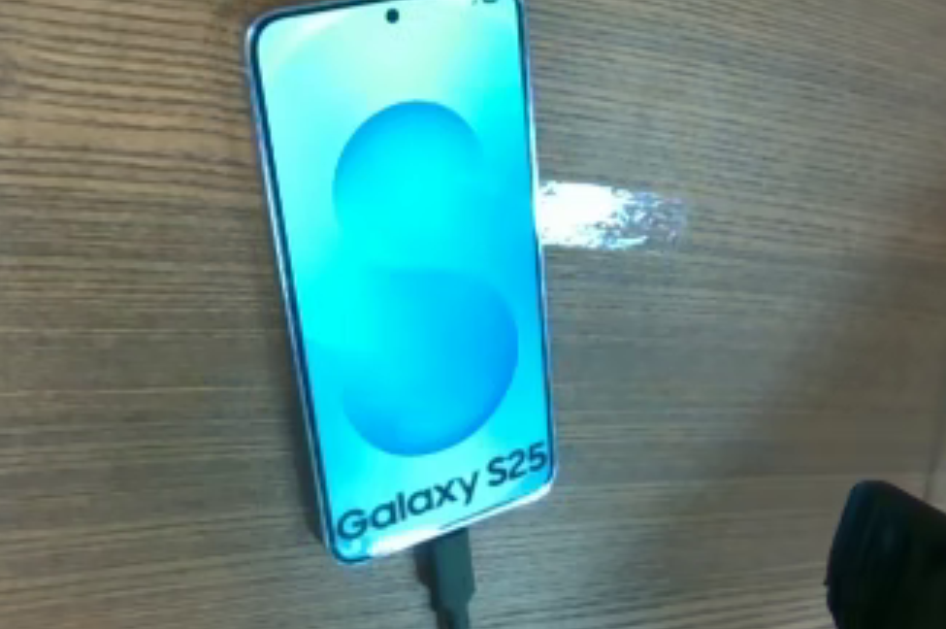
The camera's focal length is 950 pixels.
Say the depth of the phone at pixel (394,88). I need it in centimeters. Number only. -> 22.2
